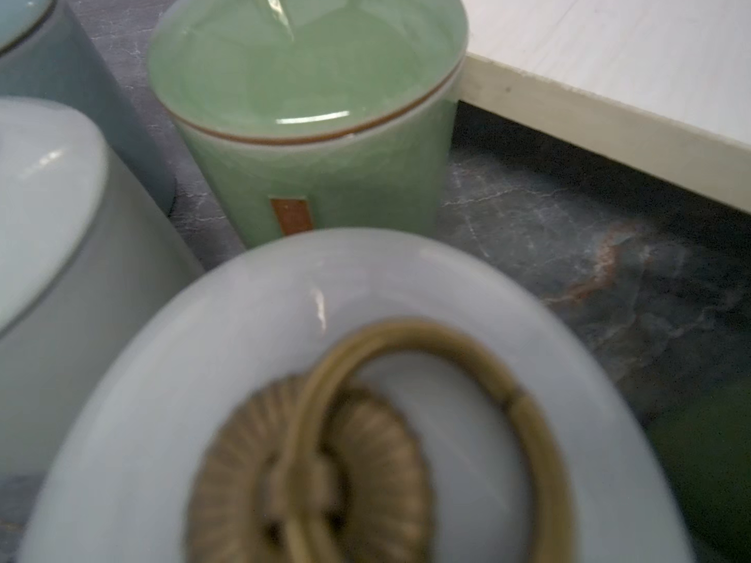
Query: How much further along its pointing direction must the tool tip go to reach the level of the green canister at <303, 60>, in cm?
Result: 1.8 cm
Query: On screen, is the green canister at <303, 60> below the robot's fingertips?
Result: No
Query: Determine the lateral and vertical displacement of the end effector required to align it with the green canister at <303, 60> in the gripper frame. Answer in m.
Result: Left 0.011 m / up 0.088 m
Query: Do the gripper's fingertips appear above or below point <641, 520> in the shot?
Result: Above
